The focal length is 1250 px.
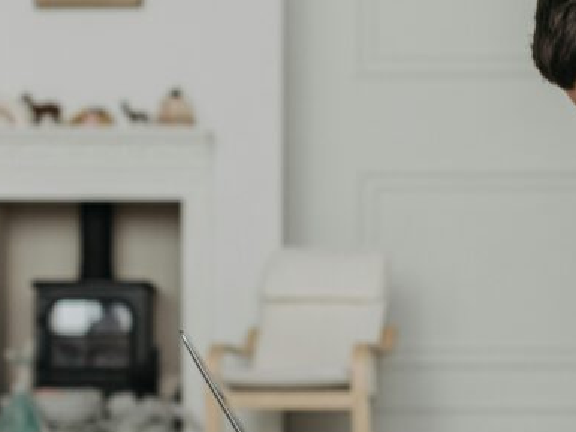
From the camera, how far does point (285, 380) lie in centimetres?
402

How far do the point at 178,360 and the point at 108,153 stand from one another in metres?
0.89

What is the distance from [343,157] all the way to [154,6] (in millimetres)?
926

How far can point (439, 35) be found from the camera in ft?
16.4

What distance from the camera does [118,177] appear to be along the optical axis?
461 cm

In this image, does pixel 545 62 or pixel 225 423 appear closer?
pixel 545 62

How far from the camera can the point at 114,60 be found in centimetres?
476

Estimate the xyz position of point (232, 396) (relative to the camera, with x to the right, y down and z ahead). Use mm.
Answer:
(-182, 597, 4094)

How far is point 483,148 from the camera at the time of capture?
4.95m

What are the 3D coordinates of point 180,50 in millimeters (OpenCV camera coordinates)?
(-398, -613, 4735)

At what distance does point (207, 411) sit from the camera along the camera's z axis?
4.25m

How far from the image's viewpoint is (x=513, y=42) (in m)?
4.98

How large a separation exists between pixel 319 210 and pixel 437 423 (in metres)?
0.97

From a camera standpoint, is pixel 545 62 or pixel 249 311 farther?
pixel 249 311

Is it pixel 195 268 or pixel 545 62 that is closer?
pixel 545 62

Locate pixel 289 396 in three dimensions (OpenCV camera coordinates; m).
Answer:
(0.00, 0.59, 4.03)

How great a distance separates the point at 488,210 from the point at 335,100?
0.74 m

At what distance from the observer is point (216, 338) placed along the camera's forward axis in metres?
4.57

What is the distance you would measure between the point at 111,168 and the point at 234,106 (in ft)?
1.66

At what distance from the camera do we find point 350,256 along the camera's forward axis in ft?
14.7

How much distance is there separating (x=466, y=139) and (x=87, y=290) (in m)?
1.59
